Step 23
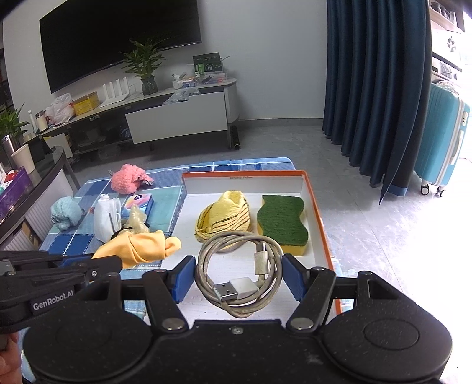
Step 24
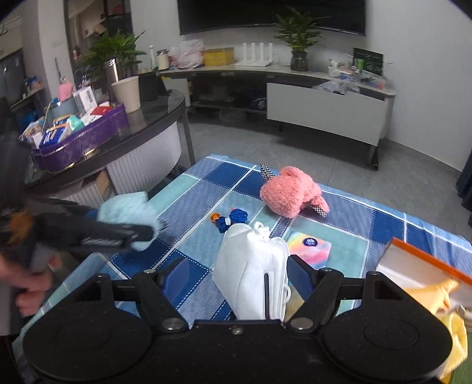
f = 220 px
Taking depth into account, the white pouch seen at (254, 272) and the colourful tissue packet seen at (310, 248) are 80 millimetres apart.
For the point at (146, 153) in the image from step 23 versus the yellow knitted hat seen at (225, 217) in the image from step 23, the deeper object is the point at (146, 153) in the image from step 23.
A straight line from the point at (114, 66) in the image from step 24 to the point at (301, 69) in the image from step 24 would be 961 millimetres long.
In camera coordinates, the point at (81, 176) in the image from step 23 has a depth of 1392 millimetres.
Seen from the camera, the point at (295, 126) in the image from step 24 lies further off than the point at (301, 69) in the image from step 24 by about 396 millimetres.
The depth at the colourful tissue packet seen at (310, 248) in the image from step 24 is 231 millimetres.
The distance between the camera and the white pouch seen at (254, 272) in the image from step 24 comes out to 188 millimetres.
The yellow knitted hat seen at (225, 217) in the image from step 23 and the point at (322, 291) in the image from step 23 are 219 millimetres apart.
